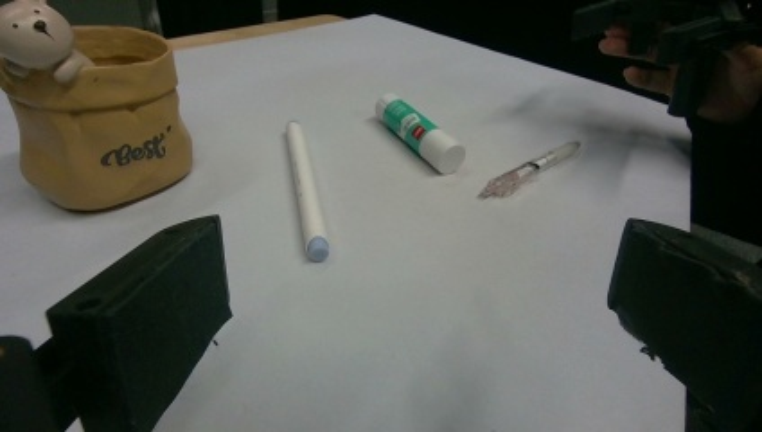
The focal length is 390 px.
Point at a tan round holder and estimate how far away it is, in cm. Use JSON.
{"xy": [105, 135], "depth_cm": 19.2}
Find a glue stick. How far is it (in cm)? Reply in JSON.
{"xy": [435, 146], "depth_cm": 28.8}
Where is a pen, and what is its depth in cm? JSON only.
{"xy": [504, 184], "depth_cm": 28.9}
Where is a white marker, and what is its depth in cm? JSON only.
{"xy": [313, 227], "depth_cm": 21.3}
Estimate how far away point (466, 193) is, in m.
0.28
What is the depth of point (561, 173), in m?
0.33
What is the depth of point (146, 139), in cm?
20.8
